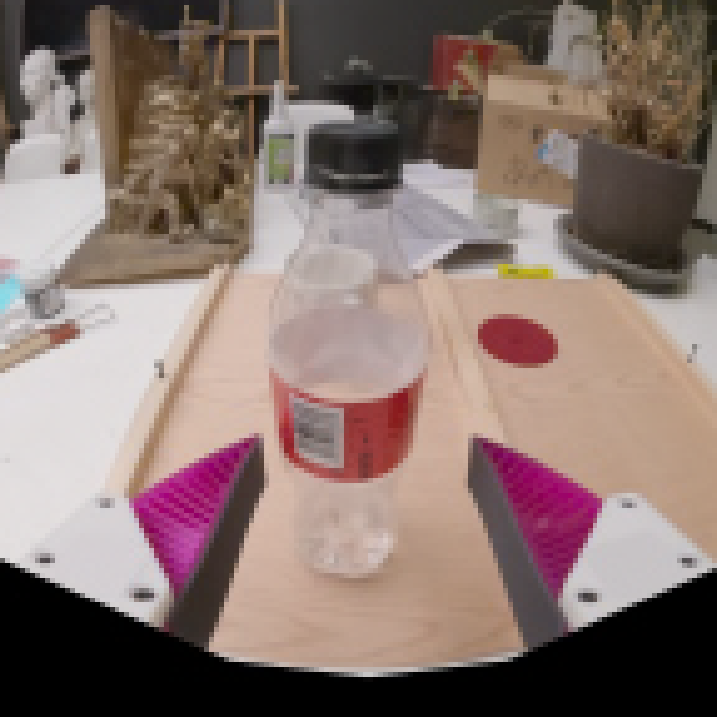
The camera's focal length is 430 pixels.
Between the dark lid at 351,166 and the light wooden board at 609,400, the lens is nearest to the dark lid.
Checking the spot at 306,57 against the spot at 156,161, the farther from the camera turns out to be the spot at 306,57.
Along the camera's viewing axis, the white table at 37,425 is 31.4cm out.
